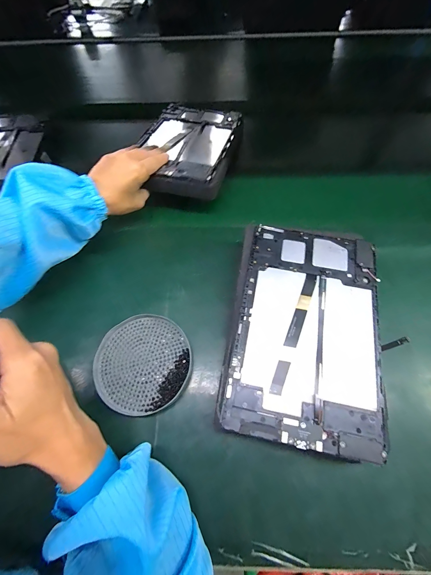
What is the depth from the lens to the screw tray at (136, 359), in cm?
31.7
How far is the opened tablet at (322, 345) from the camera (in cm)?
28.6
